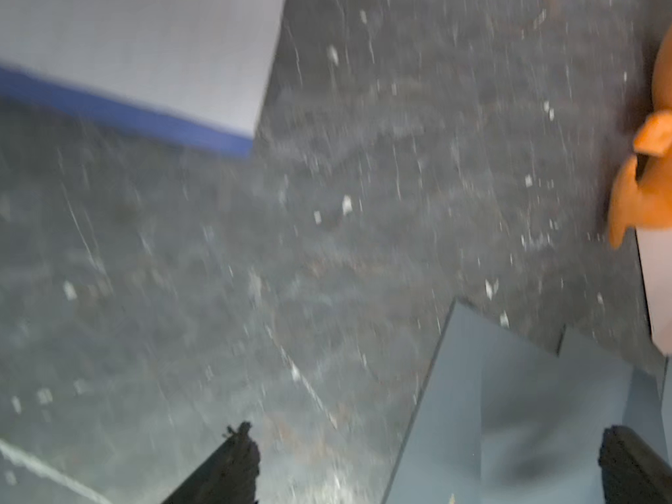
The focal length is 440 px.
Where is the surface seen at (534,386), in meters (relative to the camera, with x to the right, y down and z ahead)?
(0.138, 0.087, 0.293)

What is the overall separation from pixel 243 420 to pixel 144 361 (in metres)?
0.048

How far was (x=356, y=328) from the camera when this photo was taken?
0.764ft

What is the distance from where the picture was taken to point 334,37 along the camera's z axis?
0.706 ft

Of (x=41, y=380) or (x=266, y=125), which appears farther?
(x=266, y=125)

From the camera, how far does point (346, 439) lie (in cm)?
23.6

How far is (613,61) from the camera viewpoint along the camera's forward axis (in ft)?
1.025

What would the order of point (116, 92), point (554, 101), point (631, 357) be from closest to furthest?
1. point (116, 92)
2. point (554, 101)
3. point (631, 357)

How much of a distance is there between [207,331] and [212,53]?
0.108m

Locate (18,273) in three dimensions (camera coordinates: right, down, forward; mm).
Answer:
(-104, 5, 178)

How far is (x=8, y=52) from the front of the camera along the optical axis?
0.170 metres

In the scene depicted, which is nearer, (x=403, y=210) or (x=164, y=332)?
(x=164, y=332)

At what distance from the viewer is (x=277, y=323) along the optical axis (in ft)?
0.709

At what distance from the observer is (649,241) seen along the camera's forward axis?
34.9 cm

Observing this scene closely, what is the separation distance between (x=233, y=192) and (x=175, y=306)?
0.048 meters

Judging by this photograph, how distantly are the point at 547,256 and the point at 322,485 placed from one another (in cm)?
19.4

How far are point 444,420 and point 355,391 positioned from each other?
6.5 centimetres

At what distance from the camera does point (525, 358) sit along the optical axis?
28.8 centimetres

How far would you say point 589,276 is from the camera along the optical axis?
12.38 inches

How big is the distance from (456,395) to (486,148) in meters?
0.142

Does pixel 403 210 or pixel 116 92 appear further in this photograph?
pixel 403 210

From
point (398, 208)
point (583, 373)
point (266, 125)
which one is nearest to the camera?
point (266, 125)

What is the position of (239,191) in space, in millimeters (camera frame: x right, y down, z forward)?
(-39, -26, 204)
